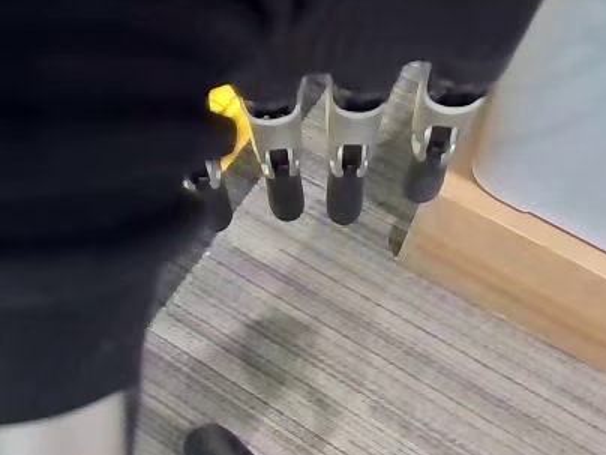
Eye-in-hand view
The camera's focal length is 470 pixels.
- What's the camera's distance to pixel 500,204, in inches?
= 20.9
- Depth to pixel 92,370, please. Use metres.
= 0.064
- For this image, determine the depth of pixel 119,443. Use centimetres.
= 7.6
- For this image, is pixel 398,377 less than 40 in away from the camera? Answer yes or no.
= Yes
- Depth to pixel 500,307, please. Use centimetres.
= 60.4
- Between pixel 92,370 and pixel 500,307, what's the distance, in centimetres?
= 61.4
